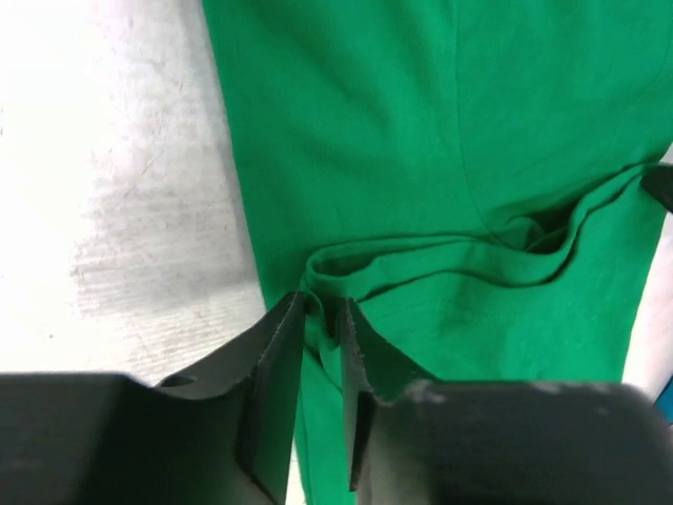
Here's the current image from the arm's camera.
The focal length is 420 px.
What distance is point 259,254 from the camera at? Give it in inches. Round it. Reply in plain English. About 6 in.
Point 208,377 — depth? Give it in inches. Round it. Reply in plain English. Its depth is about 3 in.
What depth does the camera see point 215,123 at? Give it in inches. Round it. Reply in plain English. 5 in or so.
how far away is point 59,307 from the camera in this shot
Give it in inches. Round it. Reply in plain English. 5 in from the camera.
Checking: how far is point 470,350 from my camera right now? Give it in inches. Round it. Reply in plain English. Roughly 8 in.
